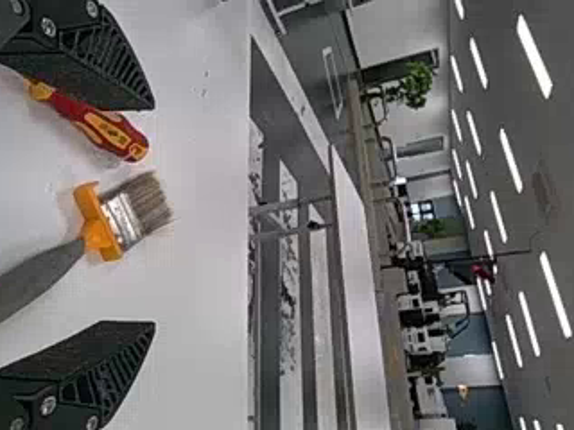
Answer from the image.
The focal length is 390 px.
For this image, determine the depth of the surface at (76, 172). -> 31.7 centimetres or so.
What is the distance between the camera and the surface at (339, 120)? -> The depth is 660.4 centimetres.
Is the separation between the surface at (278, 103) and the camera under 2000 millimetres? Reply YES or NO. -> NO
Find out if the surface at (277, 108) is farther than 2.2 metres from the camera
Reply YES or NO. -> YES
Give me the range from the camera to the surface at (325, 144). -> Around 501.1 centimetres.
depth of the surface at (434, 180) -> Maybe 1242.0 centimetres.
